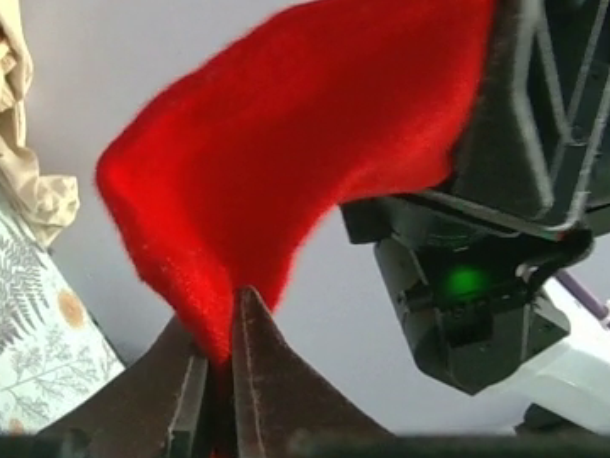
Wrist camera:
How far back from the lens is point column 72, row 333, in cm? Roughly 68.5 cm.
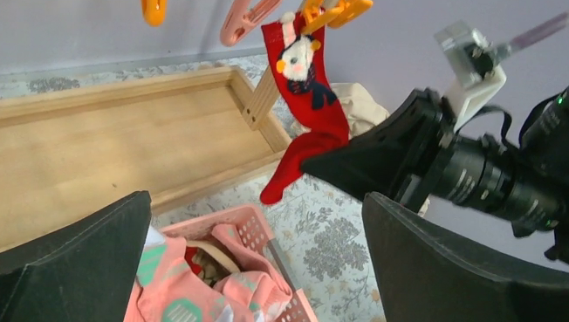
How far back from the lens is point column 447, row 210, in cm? Roughly 84.7 cm.
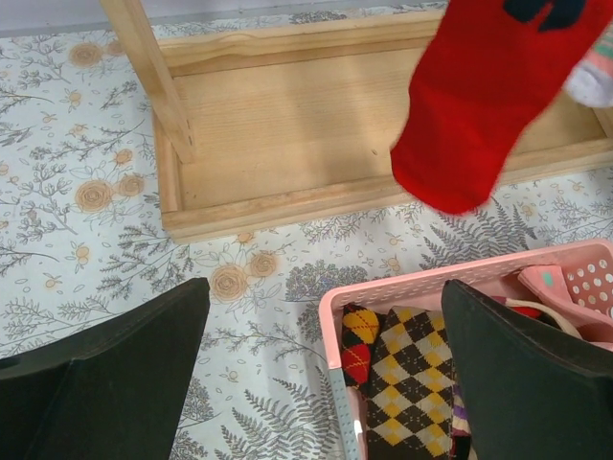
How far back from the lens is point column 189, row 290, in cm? Roughly 13.1 cm.
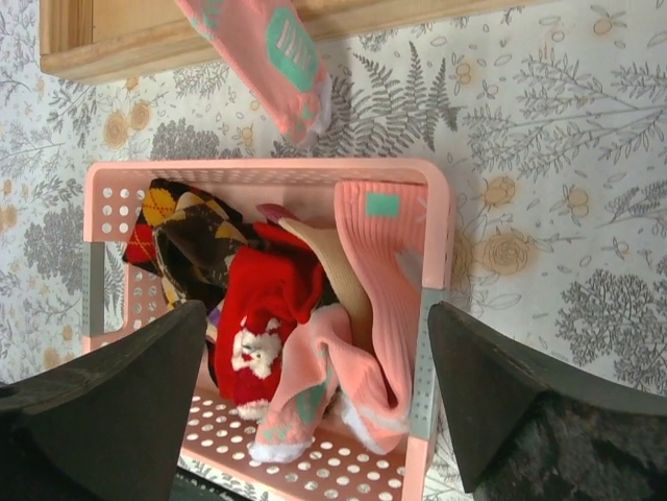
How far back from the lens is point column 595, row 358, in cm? Roughly 26.9 cm.
